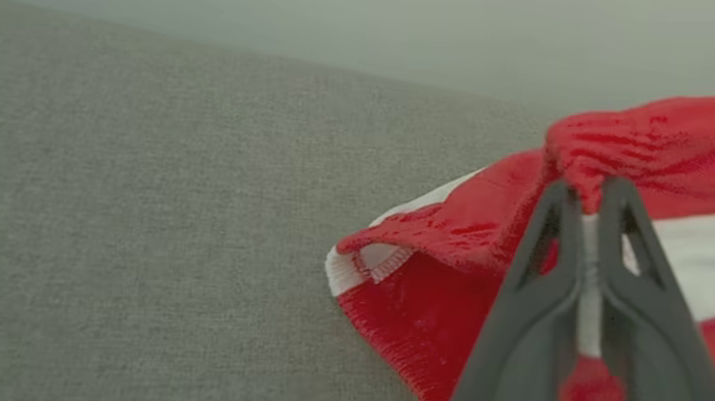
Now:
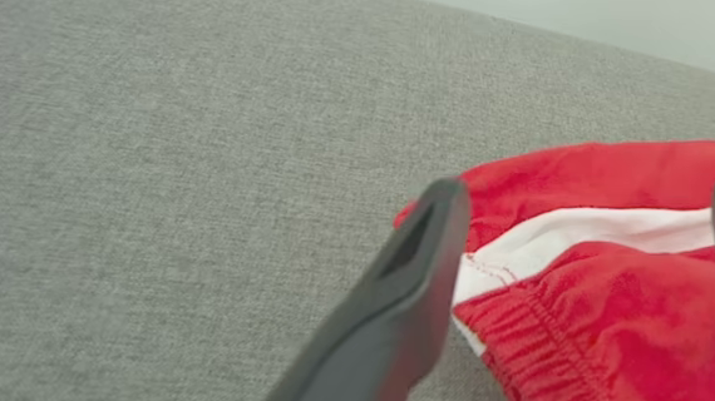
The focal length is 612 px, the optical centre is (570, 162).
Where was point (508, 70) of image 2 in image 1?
[372, 155]
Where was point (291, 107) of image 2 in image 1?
[133, 239]
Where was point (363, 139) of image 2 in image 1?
[212, 270]
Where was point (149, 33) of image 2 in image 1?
out of view
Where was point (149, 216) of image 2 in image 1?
out of view
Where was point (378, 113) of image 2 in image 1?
[229, 234]
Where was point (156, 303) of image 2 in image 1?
out of view
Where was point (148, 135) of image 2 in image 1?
out of view
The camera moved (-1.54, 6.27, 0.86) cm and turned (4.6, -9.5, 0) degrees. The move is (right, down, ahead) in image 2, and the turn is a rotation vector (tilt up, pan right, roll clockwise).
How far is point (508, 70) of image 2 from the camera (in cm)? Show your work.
Match in image 1: (372, 155)
Lens distortion: small
With the camera's turn undone = (372, 155) rotated by (-4.6, 9.5, 0) degrees = (479, 204)
Disparity in y = 204 - 70 = 134 px
Pixels from centre = 204 - 162 = 42 px
Depth = (focal length · move down - pixels from centre · move ahead) / disparity = (612 · 6.27 - 42 · 0.86) / 134 = (3837.24 - 36.12) / 134 = 3801.12 / 134 = 28.4 cm
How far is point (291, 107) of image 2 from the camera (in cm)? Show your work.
Match in image 1: (133, 239)
Lens distortion: too large to triangulate
Depth ≈ 21.3 cm
